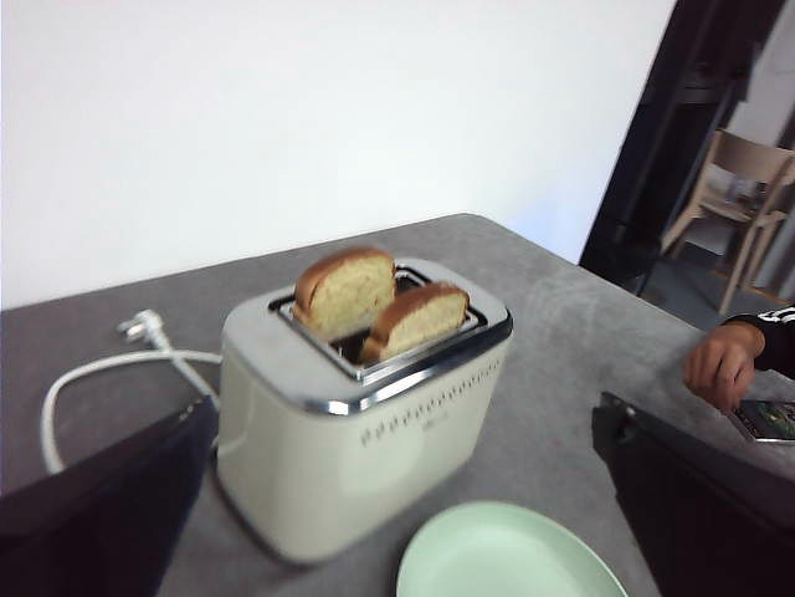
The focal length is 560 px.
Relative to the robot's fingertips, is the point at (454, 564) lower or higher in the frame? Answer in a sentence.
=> In the frame, the point at (454, 564) appears lower than the robot's fingertips.
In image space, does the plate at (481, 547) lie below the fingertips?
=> Yes.
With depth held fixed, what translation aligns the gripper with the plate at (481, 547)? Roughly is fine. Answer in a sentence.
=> I'd say 0.07 metres right and 0.31 metres down.
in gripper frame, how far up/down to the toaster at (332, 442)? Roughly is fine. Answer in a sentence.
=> You'd move 0.16 metres down.
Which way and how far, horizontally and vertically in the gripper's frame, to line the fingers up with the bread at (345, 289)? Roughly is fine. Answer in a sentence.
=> It's 0.05 metres left and 0.09 metres down.
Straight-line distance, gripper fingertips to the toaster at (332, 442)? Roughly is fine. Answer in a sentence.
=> That's about 0.28 metres.
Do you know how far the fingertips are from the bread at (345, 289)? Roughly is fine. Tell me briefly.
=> Looks like 0.35 metres.
